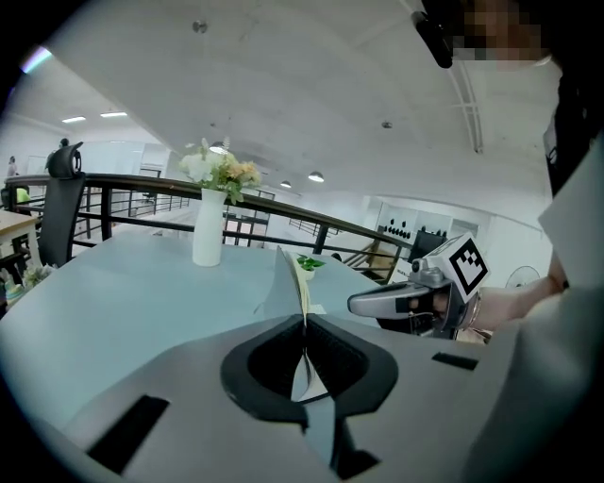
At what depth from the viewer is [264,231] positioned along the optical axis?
635.4cm

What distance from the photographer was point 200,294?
0.909 ft

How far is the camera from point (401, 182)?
3112 mm

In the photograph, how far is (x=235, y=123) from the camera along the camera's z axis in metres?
3.28

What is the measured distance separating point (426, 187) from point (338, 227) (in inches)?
129.08

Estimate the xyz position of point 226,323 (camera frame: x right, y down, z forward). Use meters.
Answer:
(-0.145, 0.154, 0.232)

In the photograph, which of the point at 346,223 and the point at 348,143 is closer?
the point at 346,223

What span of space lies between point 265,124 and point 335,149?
7.413 ft

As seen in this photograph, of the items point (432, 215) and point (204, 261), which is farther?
point (432, 215)

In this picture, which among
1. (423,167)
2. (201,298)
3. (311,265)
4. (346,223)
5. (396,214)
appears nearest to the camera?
(201,298)

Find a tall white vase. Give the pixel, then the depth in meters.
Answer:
(208,231), 0.380 meters

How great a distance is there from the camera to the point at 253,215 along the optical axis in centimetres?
628.7

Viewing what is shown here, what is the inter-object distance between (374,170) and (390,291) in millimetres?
4632

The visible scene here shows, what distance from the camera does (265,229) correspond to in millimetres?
6364

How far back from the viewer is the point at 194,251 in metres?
0.38

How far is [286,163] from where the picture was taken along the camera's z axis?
523.1 cm

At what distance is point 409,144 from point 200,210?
453.7cm

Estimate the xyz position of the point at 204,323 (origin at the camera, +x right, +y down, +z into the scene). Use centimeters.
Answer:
(-18.0, 14.9, 21.2)
